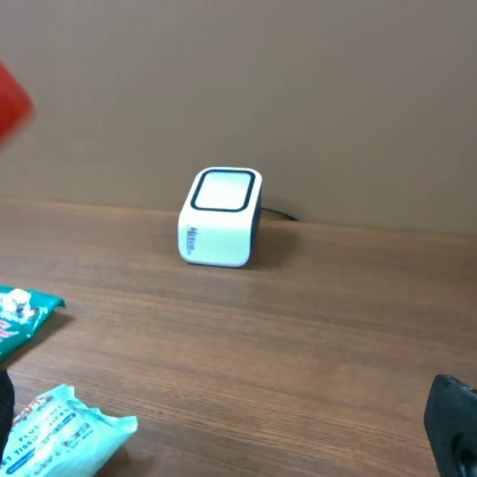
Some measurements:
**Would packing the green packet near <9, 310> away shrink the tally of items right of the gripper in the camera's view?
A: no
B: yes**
A

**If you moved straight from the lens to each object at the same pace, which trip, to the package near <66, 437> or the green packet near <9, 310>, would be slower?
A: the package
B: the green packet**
B

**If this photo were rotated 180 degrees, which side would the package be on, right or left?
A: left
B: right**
B

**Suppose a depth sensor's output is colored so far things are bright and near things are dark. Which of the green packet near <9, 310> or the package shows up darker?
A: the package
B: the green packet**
A

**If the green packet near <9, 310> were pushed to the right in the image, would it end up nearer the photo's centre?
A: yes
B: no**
A

